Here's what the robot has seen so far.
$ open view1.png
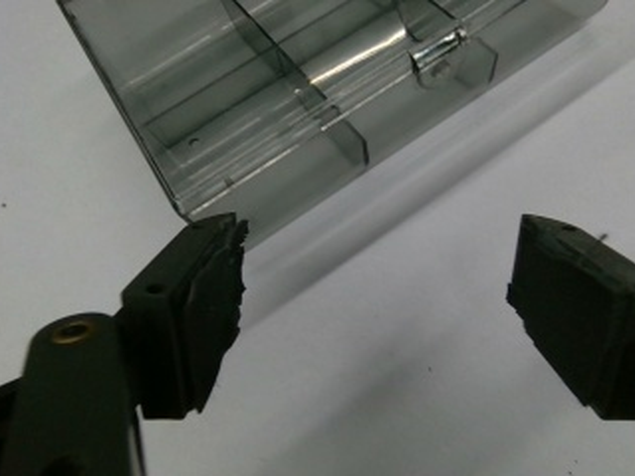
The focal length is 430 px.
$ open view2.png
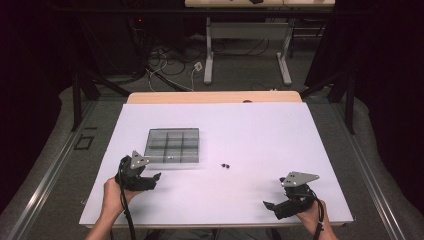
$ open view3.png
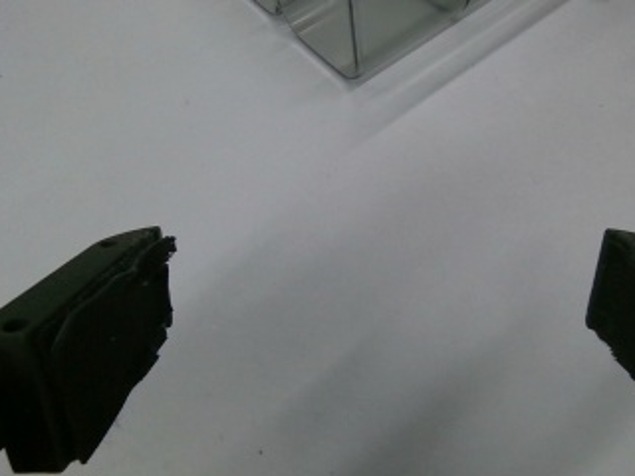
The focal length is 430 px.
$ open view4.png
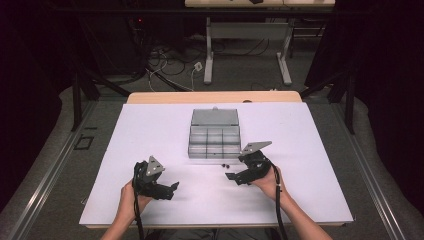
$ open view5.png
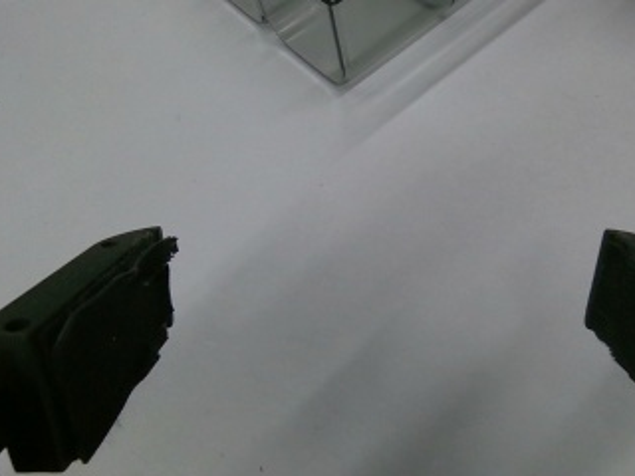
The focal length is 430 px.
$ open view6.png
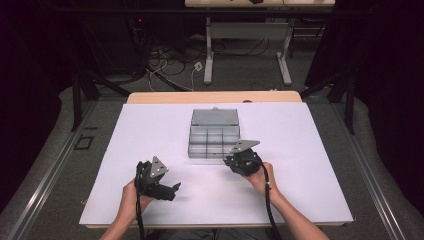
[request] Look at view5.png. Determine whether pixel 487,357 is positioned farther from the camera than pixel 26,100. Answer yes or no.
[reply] no
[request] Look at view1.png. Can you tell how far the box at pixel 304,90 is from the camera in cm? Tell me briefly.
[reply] It's about 18.7 centimeters away.
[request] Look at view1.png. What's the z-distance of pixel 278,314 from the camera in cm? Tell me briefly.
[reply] Pixel 278,314 sits about 15.6 centimeters away.
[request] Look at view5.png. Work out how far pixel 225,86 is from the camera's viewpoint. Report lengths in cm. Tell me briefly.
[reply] Close to 20.4 centimeters.
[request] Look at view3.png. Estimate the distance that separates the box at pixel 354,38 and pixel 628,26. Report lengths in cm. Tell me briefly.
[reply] I'd say 12.3 centimeters.
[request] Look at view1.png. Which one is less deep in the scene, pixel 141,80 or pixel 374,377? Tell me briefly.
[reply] It's pixel 374,377.
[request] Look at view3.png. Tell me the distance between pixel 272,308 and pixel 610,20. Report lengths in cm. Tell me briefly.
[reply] About 19.1 centimeters apart.
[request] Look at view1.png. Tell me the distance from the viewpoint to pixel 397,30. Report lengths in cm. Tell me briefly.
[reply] The depth is 20.1 centimeters.
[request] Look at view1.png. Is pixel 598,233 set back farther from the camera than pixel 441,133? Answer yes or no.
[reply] no
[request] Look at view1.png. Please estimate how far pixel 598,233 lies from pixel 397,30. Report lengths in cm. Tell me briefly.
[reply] Looks like 12.8 centimeters.
